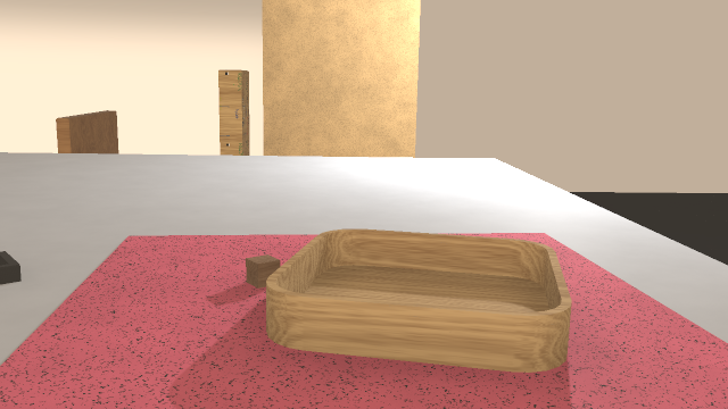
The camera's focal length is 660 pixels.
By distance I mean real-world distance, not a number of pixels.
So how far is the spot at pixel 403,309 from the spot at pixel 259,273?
6.9 inches
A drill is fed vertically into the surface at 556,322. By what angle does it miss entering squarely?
90 degrees
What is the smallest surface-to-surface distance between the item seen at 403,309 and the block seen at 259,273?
0.9 inches
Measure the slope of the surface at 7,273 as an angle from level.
89 degrees
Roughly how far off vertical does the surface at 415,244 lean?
0 degrees
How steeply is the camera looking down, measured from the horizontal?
11 degrees
